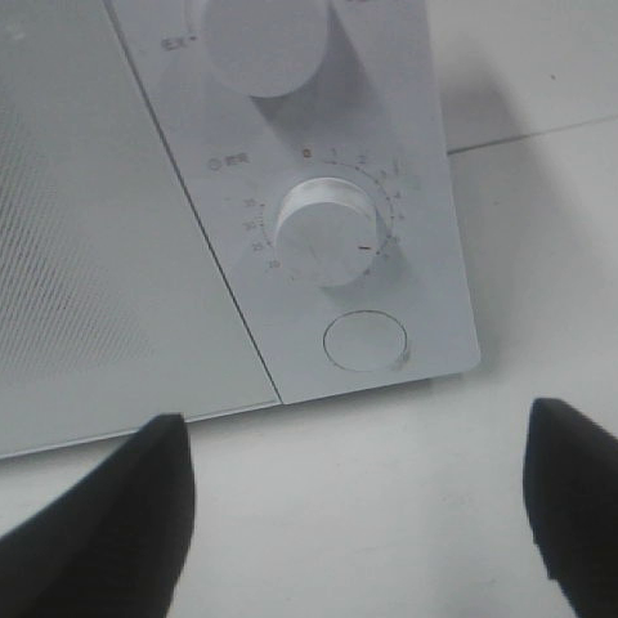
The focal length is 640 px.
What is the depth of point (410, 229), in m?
0.241
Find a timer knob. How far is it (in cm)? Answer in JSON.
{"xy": [327, 232], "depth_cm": 22.3}
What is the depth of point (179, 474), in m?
0.121
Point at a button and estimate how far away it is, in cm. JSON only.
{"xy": [365, 343], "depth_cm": 27.4}
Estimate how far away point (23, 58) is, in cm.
21.0
